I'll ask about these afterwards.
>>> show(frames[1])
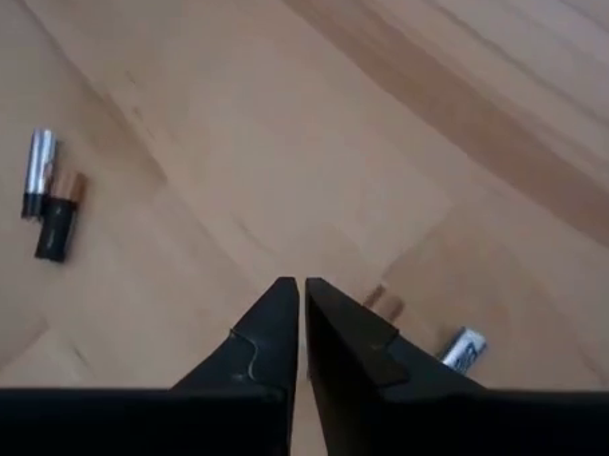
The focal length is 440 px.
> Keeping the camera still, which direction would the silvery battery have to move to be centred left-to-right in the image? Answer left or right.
right
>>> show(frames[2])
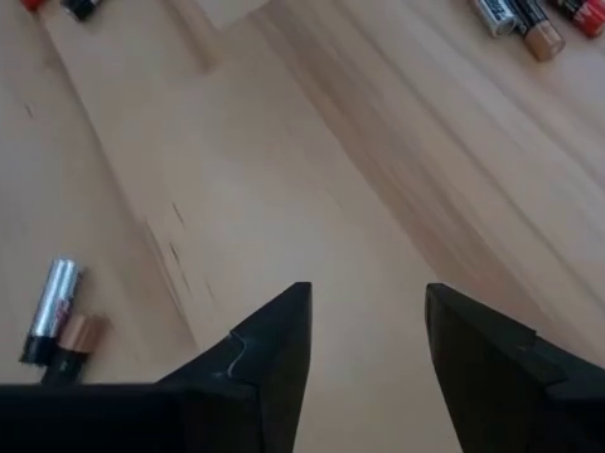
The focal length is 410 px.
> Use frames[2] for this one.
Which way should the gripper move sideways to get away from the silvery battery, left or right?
right
